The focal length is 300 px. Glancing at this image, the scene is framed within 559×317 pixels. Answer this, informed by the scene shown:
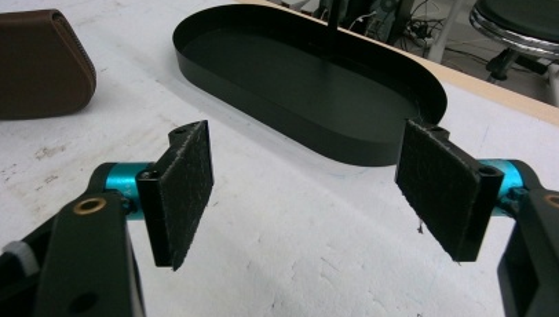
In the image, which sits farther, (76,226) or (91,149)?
(91,149)

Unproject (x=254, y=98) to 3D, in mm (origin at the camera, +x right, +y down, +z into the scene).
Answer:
(-22, -53, 263)

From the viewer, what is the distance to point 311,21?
0.355 metres

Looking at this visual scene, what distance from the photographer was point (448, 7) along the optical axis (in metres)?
2.127

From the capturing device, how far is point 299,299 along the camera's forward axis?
0.585 ft

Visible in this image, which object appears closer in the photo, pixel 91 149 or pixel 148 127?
pixel 91 149

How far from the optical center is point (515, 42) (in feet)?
2.532

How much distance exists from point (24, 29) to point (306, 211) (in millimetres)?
249

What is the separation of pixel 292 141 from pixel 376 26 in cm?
158.9

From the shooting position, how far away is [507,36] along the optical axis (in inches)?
30.68

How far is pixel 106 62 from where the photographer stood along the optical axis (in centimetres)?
33.2

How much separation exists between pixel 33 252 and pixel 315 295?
0.492ft

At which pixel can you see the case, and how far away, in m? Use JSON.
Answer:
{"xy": [37, 64], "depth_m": 0.238}

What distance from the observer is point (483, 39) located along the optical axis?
1.832 m

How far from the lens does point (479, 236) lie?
0.078 m

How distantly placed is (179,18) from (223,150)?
0.863 ft

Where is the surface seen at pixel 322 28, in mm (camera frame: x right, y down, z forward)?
(51, -154, 352)

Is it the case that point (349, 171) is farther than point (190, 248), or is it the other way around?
point (349, 171)
